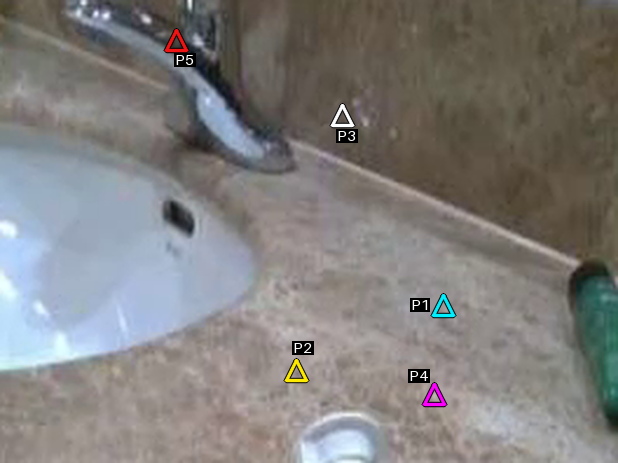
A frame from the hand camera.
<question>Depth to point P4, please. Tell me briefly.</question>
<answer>From the lens, point P4 is about 32.1 cm away.</answer>
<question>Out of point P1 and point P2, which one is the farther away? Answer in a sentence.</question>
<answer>Comparing point P1 with point P2, the object at greater depth is point P1.</answer>
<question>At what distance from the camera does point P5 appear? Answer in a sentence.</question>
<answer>Along the camera's viewing axis, point P5 is 58.0 cm out.</answer>
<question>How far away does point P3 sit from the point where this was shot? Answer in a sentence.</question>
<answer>The distance between the camera and point P3 comes out to 61.4 cm.</answer>
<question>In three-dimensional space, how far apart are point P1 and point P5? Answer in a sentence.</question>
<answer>Between point P1 and point P5, the distance is 28.1 cm.</answer>
